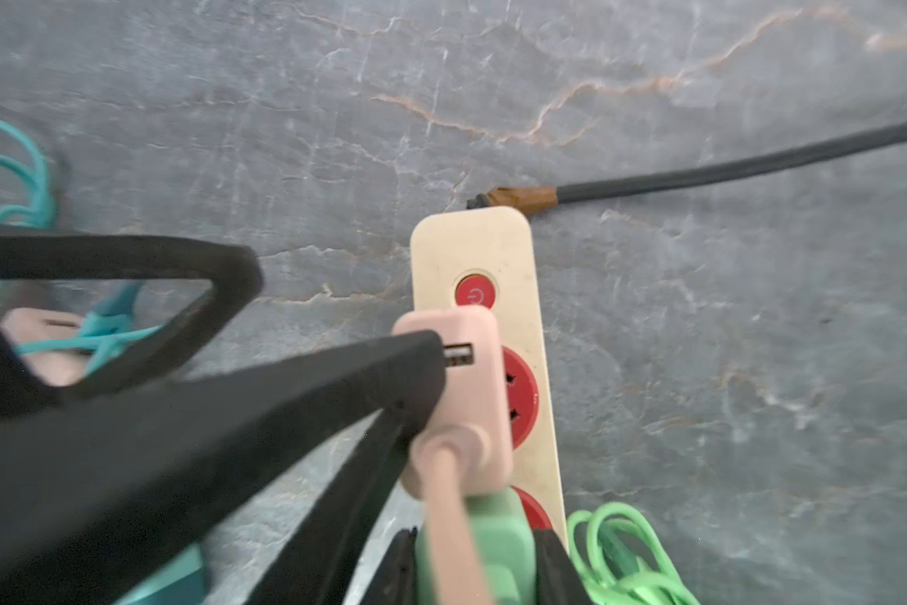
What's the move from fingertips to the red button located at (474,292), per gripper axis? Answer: left 2 mm; up 39 mm; forward 67 mm
